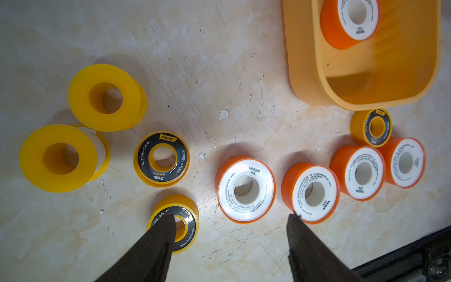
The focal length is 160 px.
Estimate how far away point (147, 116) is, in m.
0.174
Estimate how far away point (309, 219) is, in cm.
19.9
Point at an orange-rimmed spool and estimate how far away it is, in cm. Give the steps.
Pixel: (243, 170)
Edges: (239, 155), (253, 221)
Span in the image = √((253 − 239)² + (221 − 155)²) = 67 px
Real span ≈ 7.4 cm
Depth = focal length × real span ÷ span in the image = 160 × 7.4 ÷ 67 = 17.7 cm
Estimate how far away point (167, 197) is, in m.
0.184
